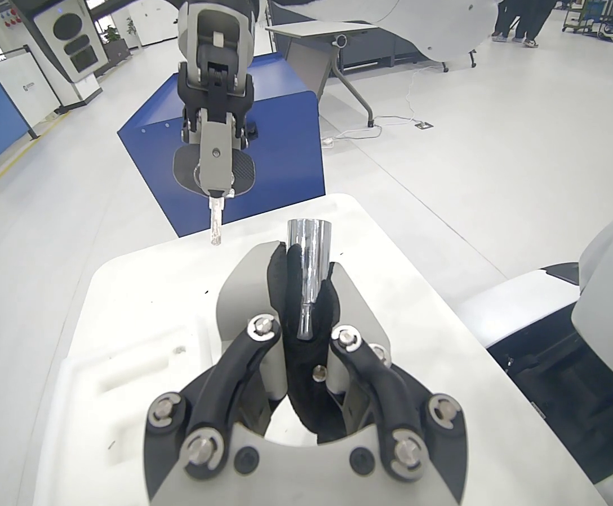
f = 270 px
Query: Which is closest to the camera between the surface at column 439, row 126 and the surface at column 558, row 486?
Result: surface at column 558, row 486
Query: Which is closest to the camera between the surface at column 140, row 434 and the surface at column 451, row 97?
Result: surface at column 140, row 434
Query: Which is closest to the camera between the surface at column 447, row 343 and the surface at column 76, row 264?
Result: surface at column 447, row 343
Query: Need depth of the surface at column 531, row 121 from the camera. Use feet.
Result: 7.5
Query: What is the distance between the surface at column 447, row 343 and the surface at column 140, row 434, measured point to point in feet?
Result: 1.3
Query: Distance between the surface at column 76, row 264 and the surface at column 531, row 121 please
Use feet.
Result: 11.9
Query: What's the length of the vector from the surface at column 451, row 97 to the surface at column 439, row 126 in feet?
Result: 2.6
